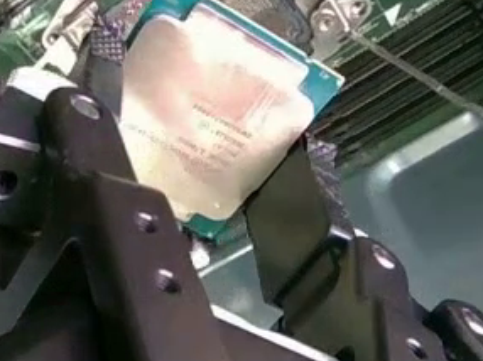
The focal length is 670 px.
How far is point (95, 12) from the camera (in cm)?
23.5
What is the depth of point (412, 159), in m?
0.268
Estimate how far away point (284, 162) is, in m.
0.153
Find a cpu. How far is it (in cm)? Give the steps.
Position in the image: (235, 102)
Edges: (124, 61), (279, 160)
Span in the image = √((279 − 124)² + (160 − 61)²) = 184 px
Actual span ≈ 4.2 cm
Depth = focal length × actual span ÷ span in the image = 670 × 4.2 ÷ 184 = 15.3 cm
